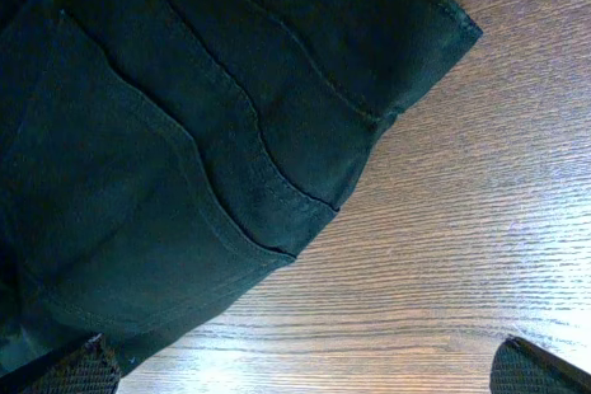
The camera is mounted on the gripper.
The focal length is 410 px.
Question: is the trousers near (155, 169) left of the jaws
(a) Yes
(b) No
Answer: a

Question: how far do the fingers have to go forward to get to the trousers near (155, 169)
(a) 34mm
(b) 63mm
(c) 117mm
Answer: c

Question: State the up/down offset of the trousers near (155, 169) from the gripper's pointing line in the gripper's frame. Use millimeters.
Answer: 4mm up.

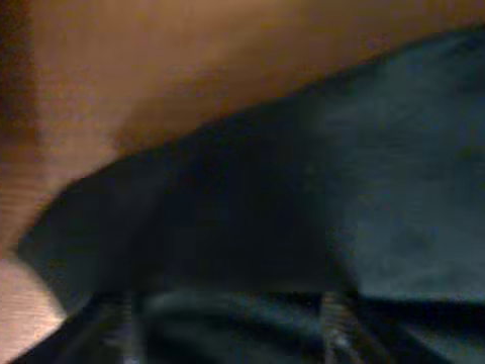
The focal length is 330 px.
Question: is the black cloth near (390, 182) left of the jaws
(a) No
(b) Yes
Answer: a

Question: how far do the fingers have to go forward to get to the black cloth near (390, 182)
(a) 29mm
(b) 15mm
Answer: a

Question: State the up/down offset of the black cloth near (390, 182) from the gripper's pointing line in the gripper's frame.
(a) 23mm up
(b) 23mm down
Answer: a

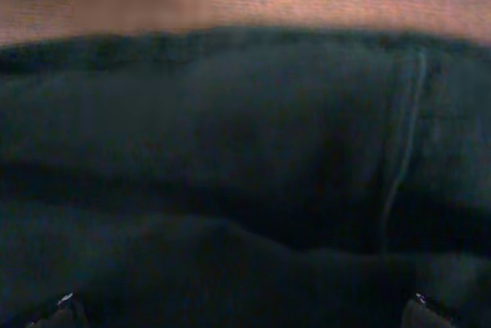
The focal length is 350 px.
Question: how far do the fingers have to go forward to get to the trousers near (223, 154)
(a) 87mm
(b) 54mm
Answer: b

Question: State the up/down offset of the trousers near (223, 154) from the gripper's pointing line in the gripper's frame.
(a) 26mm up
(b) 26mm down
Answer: a

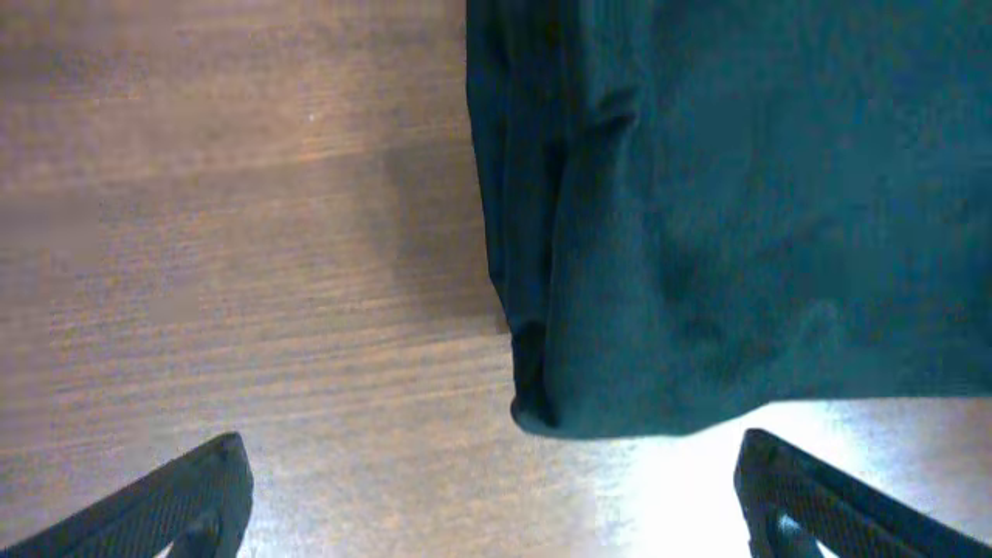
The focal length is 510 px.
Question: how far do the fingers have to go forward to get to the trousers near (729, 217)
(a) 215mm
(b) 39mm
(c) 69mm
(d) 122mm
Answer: d

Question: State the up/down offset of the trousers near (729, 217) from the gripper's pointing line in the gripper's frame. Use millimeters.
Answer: 6mm up.

